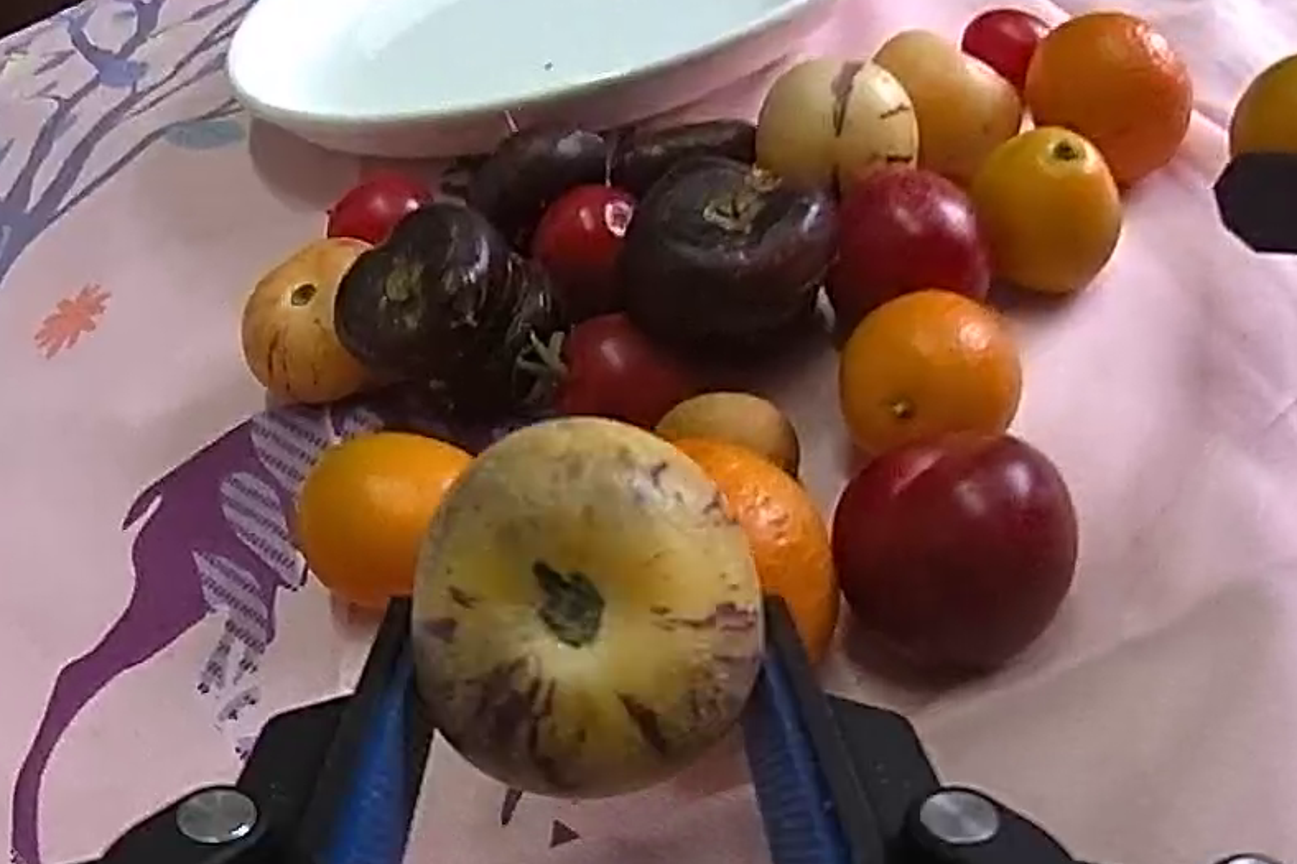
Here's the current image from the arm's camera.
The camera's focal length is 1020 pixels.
Operator: After applying np.flipud to the image, which would appear higher, the pale tan round fruit @ (583, 575) or the large round orange @ (1105, 78)?
Robot: the pale tan round fruit
Operator: A vertical line starts at the photo's centre and slides sideways. To cross the large round orange @ (1105, 78) before reaching a side edge, which way should it slide, right or left?
Robot: right
Operator: Using screen coordinates where y increases downward, is the dy needed to move a cursor from the pale tan round fruit @ (583, 575) to the large round orange @ (1105, 78) positive or negative?
Robot: negative
Operator: If crop_x is updated from the large round orange @ (1105, 78)'s center x to the pale tan round fruit @ (583, 575)'s center x, does the crop move toward the left or right?
Robot: left
